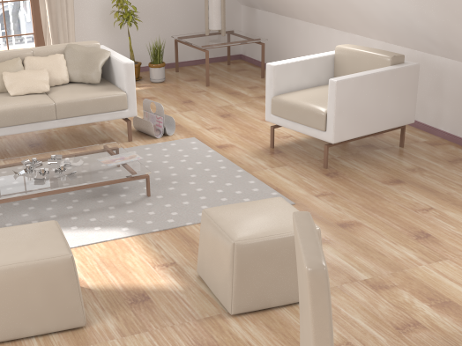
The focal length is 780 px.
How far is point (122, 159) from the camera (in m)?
5.289
